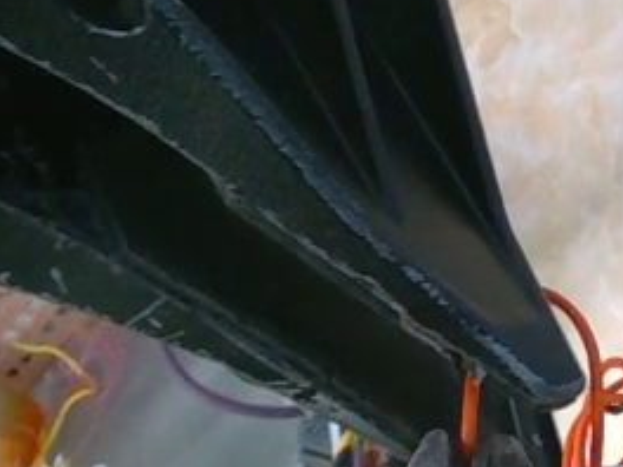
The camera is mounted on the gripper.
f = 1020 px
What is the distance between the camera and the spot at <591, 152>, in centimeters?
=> 44.5 centimetres
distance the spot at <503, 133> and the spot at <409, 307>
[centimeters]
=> 38.5 centimetres
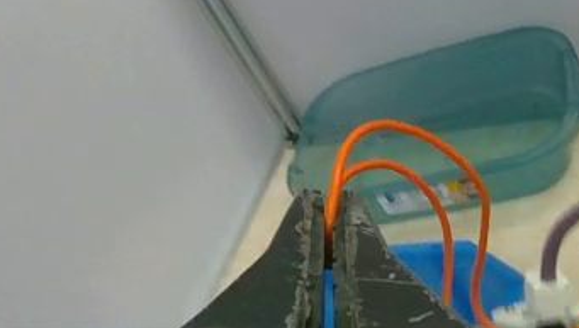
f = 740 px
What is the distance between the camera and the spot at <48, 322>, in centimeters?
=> 81.1 centimetres
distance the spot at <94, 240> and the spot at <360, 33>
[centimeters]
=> 44.6 centimetres
